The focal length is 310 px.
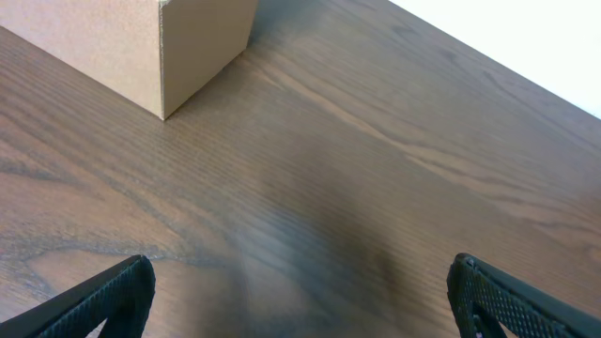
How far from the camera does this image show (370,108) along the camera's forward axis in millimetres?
338

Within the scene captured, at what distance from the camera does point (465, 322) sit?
0.274 ft

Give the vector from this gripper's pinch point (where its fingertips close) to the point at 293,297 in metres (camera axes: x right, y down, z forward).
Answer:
(-0.003, 0.051, 0.106)

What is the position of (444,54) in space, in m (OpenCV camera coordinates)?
(0.230, -0.177, 0.475)

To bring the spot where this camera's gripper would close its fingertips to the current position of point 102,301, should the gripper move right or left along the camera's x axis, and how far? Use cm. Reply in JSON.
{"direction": "left", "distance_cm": 4.8}

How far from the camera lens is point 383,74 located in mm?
384

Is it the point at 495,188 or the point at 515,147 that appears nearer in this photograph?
the point at 495,188

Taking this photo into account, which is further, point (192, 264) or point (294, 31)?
point (294, 31)

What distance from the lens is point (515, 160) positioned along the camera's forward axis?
0.377 metres

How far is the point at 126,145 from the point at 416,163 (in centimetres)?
26.4

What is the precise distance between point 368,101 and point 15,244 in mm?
317

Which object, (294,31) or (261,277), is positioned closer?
(261,277)

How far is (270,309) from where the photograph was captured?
192 millimetres

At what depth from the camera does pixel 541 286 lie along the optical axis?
0.907 feet

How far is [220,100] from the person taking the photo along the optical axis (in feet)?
0.895

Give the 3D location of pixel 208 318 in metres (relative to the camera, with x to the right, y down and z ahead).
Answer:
(-0.053, 0.089, 0.178)

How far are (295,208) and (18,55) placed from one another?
243 mm

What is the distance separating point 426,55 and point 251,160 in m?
0.348

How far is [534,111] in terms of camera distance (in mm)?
469

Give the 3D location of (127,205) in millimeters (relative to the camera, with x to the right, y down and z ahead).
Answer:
(-112, 25, 198)

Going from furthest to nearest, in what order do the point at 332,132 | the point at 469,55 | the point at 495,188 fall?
1. the point at 469,55
2. the point at 495,188
3. the point at 332,132

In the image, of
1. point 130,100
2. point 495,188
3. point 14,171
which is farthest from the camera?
point 495,188

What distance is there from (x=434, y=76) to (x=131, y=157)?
1.288 feet

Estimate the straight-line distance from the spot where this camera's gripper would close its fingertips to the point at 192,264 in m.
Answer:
0.121

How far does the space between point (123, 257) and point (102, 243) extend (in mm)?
15

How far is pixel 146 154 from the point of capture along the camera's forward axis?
0.729ft

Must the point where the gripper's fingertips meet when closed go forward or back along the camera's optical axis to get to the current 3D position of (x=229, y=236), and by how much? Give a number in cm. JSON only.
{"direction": "forward", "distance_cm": 11.5}
